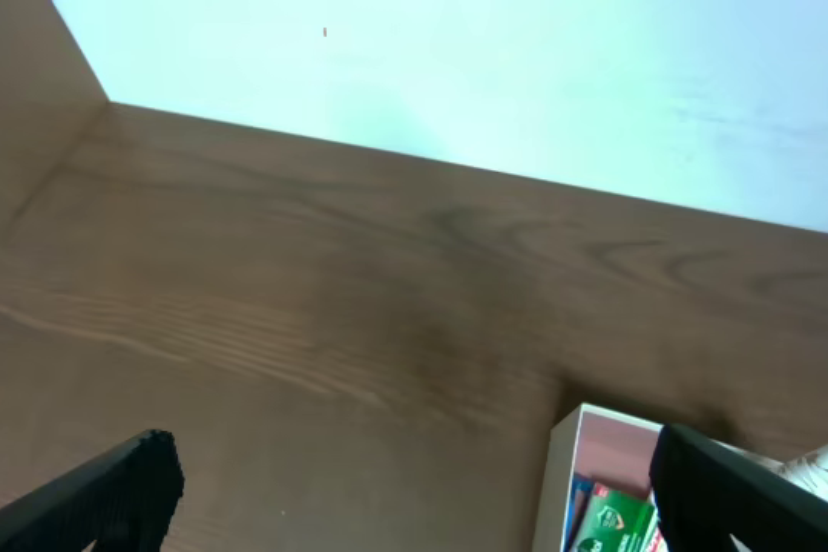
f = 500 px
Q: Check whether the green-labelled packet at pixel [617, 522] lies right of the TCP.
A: yes
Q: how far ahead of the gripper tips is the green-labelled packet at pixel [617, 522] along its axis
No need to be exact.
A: Estimated 22 centimeters.
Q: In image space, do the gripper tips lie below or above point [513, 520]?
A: The gripper tips appear above point [513, 520] in the frame.
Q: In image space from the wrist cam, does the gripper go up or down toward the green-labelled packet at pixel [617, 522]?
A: The answer is down.
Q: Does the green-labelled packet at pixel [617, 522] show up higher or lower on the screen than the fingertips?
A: In the photo, the green-labelled packet at pixel [617, 522] appears lower than the fingertips.
